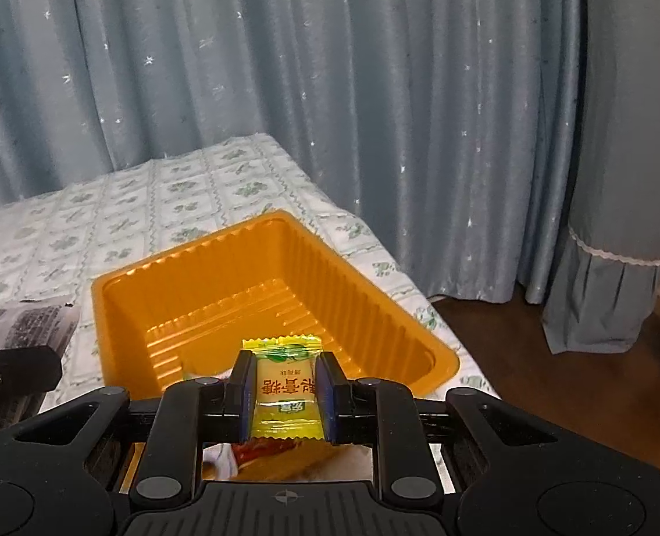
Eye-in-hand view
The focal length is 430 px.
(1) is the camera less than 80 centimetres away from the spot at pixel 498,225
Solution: No
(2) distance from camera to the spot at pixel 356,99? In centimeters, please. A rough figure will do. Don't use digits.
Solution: One hundred centimetres
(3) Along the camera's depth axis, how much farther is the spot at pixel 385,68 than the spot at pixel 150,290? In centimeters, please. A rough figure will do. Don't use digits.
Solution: Forty-nine centimetres
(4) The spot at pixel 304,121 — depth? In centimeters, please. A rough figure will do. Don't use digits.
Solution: Ninety-nine centimetres
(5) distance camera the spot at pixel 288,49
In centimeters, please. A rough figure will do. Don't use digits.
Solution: Eighty-nine centimetres
